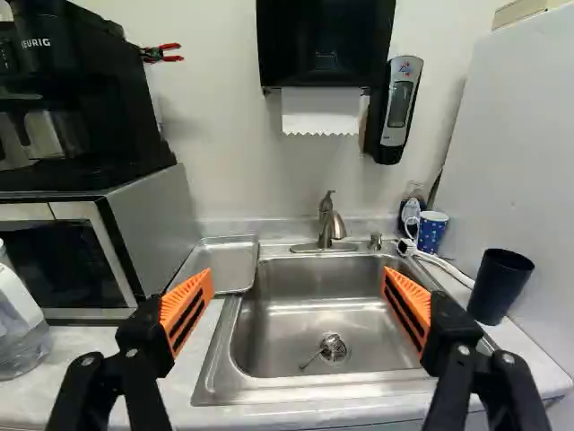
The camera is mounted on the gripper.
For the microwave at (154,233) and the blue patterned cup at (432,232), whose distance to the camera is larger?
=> The blue patterned cup
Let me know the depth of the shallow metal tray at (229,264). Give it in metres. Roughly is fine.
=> 0.72 metres
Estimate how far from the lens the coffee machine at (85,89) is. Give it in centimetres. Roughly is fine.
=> 42 centimetres
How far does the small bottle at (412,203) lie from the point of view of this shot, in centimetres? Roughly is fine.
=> 79 centimetres
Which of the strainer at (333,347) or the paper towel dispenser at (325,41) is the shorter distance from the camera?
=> The paper towel dispenser
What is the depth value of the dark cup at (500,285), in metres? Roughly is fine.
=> 0.46 metres
